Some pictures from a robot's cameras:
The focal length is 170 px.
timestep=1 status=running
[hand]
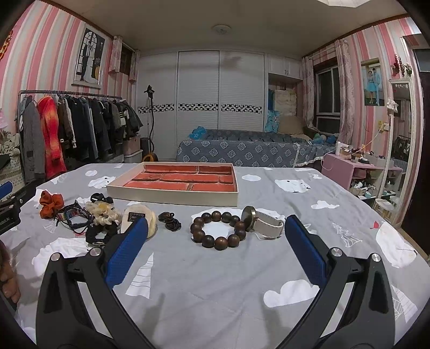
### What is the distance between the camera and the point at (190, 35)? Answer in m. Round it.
2.5

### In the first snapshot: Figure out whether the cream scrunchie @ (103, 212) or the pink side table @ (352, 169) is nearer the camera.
cream scrunchie

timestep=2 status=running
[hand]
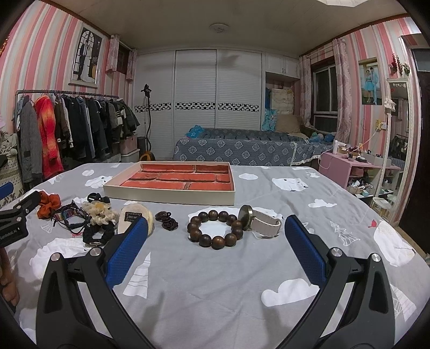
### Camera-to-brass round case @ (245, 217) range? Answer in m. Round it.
0.3

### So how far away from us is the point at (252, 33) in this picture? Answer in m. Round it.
2.3

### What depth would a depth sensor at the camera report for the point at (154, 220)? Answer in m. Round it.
0.3

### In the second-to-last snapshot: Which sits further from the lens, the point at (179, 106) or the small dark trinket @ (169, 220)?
point at (179, 106)

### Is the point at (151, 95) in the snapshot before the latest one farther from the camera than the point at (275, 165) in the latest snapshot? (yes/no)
yes

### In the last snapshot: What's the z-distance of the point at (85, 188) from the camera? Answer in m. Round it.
0.4

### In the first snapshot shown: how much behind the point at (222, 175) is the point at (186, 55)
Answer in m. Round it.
2.5

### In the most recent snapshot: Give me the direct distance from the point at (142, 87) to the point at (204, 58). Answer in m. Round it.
1.5

